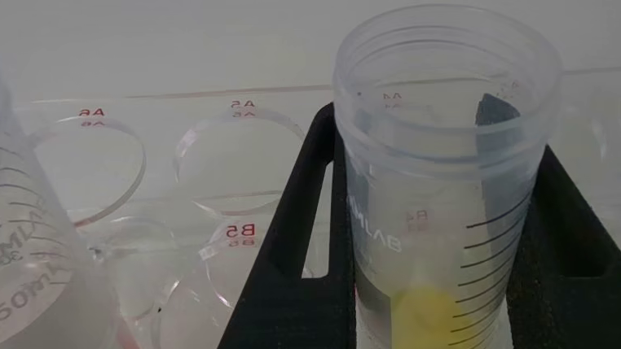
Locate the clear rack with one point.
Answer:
[235, 154]

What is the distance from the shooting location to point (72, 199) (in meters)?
0.203

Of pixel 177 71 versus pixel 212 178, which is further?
pixel 177 71

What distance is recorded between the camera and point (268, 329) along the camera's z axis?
0.241 ft

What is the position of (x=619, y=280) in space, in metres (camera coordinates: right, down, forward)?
(0.045, 0.015, 0.072)

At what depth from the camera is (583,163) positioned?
195mm

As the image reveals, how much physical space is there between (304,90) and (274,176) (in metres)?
0.044

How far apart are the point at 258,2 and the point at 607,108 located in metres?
0.169

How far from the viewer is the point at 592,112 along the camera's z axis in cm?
20.9

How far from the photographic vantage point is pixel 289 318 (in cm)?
7.5

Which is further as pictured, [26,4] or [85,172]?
[26,4]

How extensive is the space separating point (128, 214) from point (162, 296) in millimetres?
36

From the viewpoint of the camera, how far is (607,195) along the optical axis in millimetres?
185

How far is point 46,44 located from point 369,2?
14.9 cm

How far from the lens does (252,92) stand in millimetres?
226

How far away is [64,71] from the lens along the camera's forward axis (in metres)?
0.237

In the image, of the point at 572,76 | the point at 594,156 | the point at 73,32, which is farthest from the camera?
the point at 73,32

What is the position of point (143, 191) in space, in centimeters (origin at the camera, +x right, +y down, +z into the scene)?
(-6.0, 0.6, 20.2)
